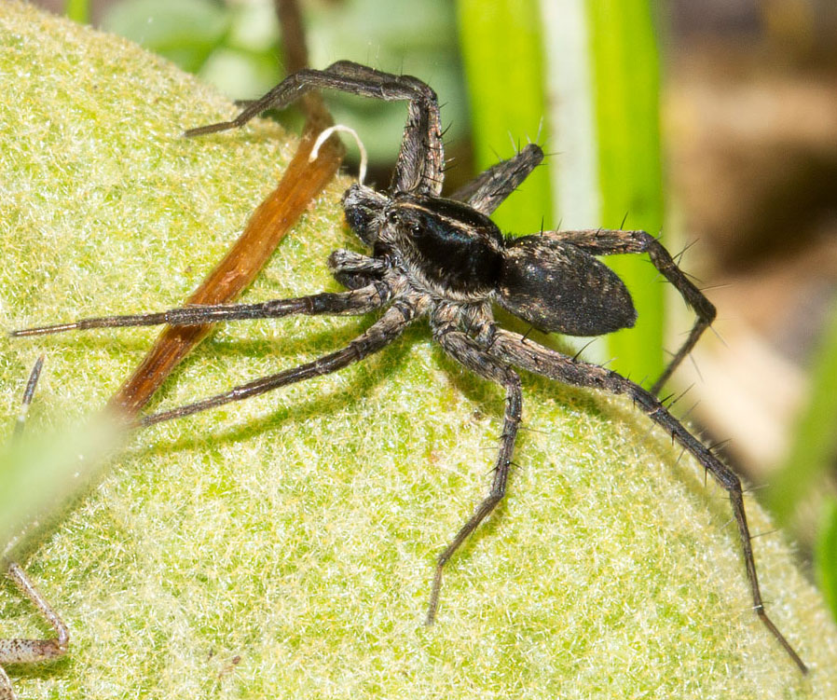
Please tell me how long the spider at (459, 290) is. A rough figure will do.
Answer: 0.02m.
depth of the spider at (459, 290)
A rough figure will do.
Answer: 0.04m.
